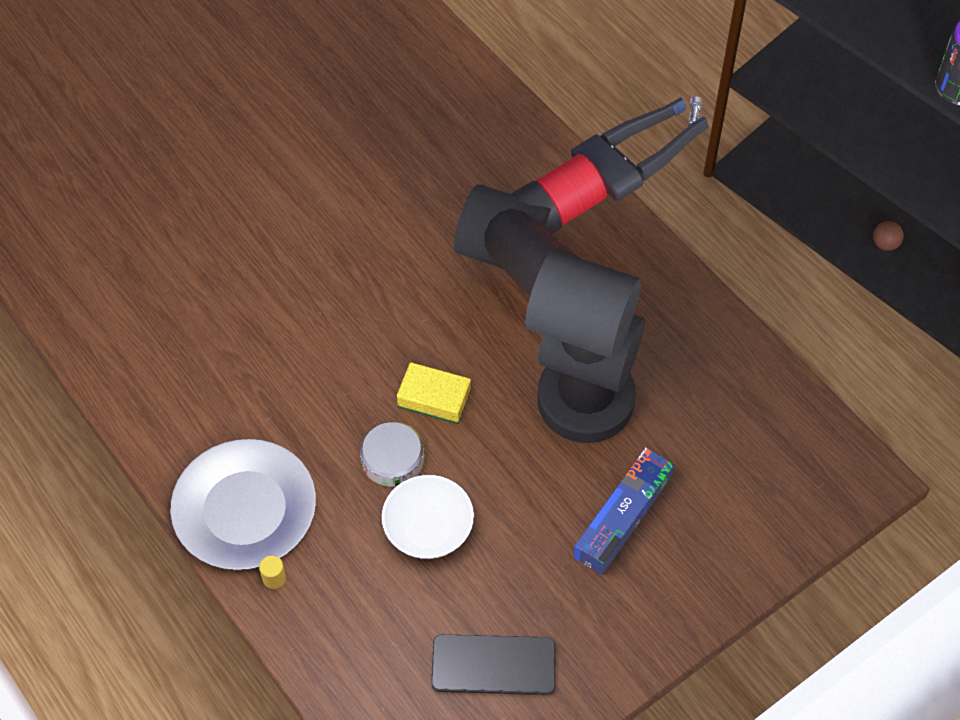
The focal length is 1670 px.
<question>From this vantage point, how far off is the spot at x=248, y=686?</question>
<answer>~280 cm.</answer>
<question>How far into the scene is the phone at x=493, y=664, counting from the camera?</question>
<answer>~209 cm.</answer>
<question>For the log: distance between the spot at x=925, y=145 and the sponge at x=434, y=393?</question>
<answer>~124 cm.</answer>
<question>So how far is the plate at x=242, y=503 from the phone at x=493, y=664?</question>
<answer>~40 cm.</answer>
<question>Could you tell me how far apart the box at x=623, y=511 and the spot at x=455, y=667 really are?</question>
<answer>~30 cm.</answer>
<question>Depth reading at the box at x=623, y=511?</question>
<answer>~217 cm.</answer>
